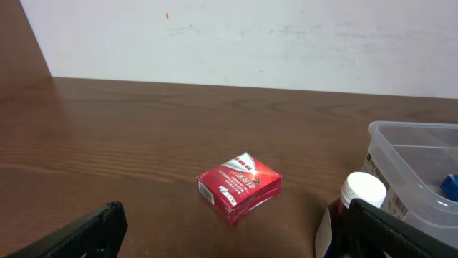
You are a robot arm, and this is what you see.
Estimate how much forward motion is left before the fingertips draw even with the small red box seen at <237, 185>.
15.0 centimetres.

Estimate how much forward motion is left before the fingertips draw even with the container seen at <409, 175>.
11.1 centimetres.

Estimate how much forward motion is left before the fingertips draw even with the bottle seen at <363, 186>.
7.4 centimetres.

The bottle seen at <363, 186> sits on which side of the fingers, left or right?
From what I can see, right.

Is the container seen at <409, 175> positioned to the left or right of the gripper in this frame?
Should be right.

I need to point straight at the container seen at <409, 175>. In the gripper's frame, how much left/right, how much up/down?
To center the container seen at <409, 175> on the tool axis, the gripper moves 17.5 centimetres right and 6.6 centimetres down.

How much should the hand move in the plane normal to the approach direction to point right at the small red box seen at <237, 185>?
The gripper should go 0.9 centimetres right and 11.1 centimetres down.

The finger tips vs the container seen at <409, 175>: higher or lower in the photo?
In the photo, the finger tips appear lower than the container seen at <409, 175>.

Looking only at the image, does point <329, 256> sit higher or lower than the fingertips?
Point <329, 256> is lower in the image.

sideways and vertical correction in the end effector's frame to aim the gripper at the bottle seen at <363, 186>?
Aligning the claw with the bottle seen at <363, 186> in the gripper frame takes 10.6 centimetres right and 4.9 centimetres down.

